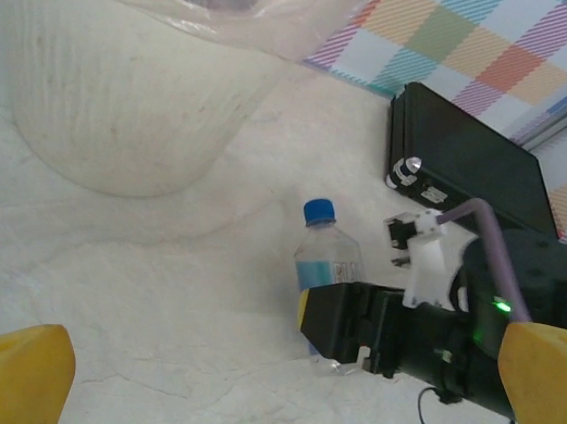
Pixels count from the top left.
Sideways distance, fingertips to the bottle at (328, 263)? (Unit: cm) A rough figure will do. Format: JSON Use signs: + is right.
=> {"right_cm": 4}
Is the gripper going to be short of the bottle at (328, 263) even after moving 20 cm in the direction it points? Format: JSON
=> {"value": true}
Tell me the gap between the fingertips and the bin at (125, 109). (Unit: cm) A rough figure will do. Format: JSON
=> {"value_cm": 25}
